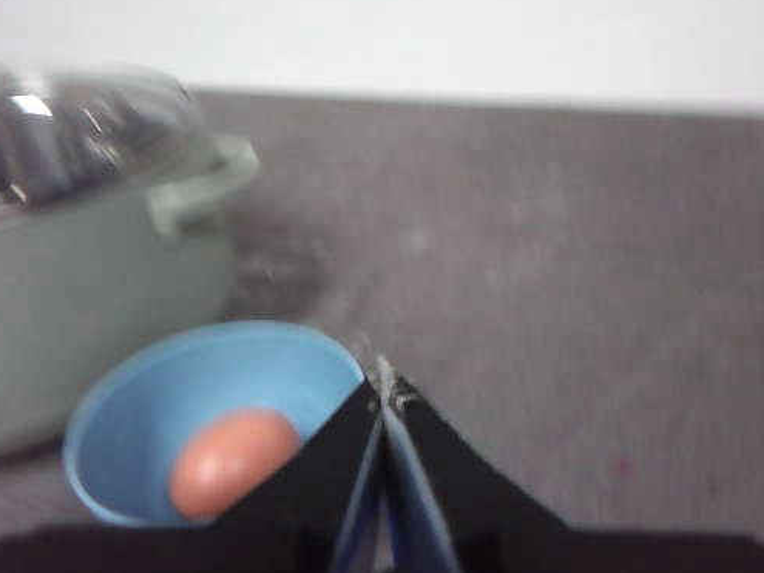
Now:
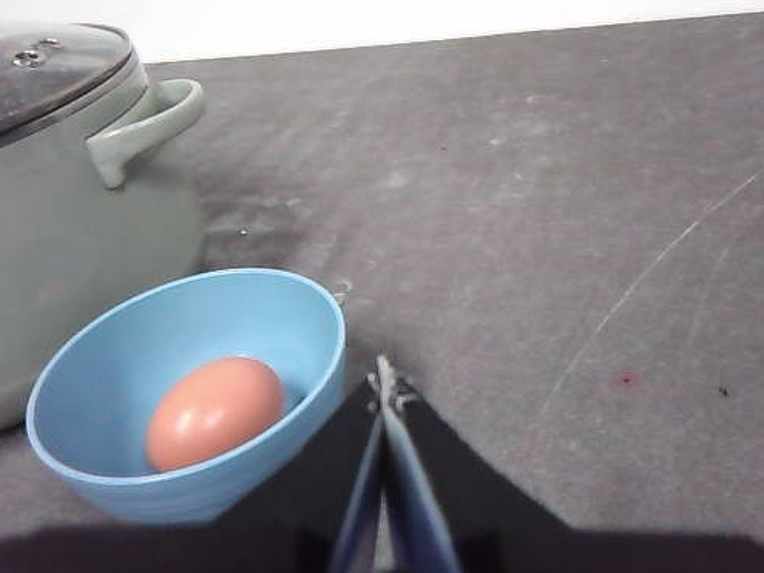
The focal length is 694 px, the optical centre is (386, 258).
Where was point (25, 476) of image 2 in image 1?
[50, 499]
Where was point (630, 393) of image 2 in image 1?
[625, 482]
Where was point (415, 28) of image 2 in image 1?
[447, 85]
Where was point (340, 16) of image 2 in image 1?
[376, 65]
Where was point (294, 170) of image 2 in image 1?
[320, 216]
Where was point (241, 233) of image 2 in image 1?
[265, 274]
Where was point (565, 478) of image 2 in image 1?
hidden
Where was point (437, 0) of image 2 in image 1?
[471, 61]
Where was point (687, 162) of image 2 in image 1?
[697, 254]
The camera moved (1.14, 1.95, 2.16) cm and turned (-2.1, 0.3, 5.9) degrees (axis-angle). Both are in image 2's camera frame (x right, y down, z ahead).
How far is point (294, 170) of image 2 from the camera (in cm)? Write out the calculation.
Same point in image 1: (320, 216)
Lens distortion: small
Corrected for the turn = (320, 216) rotated by (2.1, -0.3, -5.9) degrees = (311, 198)
Disparity in y = 198 - 170 = 28 px
Pixels from centre = 198 - 258 = -60 px
Depth = (focal length * move down - pixels from centre * move ahead) / disparity = (694 * 1.95 - (-60) * 2.16) / 28 = (1353.3 - (-129.6)) / 28 = 1482.9 / 28 = 53.0 cm
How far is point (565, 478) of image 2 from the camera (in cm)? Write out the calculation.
Same point in image 1: hidden, so can't triangulate
Depth ~ 25.9 cm
